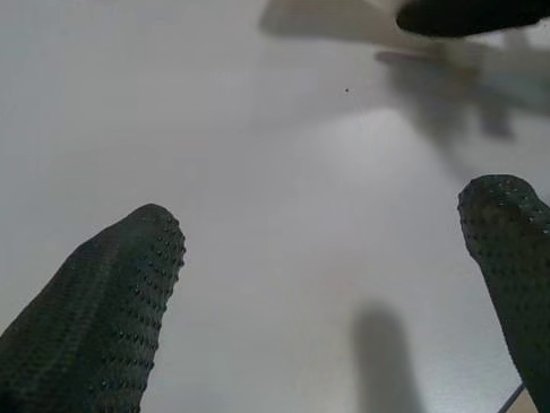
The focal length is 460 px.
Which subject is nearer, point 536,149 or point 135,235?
point 135,235

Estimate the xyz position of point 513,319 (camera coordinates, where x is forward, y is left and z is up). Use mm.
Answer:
(80, -42, -20)

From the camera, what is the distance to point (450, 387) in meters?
0.129

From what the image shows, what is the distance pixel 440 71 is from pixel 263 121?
0.092m

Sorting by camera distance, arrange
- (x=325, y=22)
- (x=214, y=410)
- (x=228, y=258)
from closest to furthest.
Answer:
(x=214, y=410), (x=228, y=258), (x=325, y=22)

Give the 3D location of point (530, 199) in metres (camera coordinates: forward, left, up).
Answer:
(0.081, -0.046, 0.001)

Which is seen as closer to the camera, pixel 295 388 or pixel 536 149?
pixel 295 388

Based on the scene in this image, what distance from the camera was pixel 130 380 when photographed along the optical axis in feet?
0.243

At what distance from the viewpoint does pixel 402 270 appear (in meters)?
0.150

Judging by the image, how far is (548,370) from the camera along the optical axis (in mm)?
70

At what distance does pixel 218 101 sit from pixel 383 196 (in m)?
0.083

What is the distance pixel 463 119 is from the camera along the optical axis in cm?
19.6

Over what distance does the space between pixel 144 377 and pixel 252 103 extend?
0.456 feet

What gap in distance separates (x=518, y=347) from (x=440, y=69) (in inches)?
6.62

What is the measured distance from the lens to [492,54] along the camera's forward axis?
0.224 metres

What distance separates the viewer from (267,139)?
7.26 inches

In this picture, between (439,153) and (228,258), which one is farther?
(439,153)

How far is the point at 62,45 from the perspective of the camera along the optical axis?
0.744 ft

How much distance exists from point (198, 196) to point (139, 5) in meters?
0.146

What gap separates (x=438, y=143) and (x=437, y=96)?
0.030 metres

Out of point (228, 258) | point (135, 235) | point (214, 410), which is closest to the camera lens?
point (135, 235)

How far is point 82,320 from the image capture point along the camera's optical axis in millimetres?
62

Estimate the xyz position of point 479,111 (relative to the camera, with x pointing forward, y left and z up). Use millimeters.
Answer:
(199, -90, 42)
